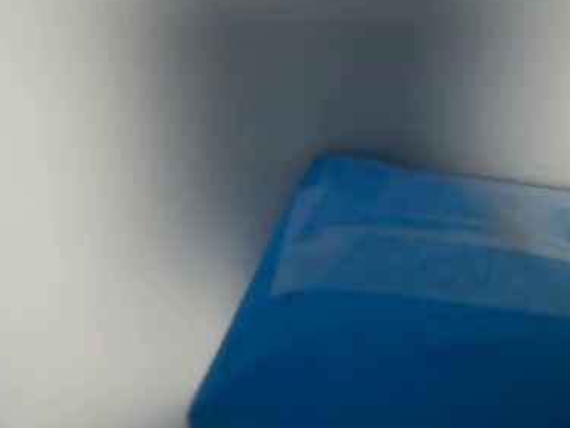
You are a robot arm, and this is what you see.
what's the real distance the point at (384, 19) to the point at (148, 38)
3.5 centimeters
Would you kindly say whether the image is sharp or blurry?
It is blurry.
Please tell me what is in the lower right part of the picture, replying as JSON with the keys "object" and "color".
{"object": "smooth item with a clear shiny strip, possibly a box or package", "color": "blue"}
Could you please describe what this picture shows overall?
The picture is a blurry close-up of a smooth blue object, possibly a box or package, with a clear, shiny strip along its upper part. It lies against a plain whitish surface, with a soft dark shadow above and to the left of it.
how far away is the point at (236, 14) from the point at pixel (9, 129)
4.3 centimeters
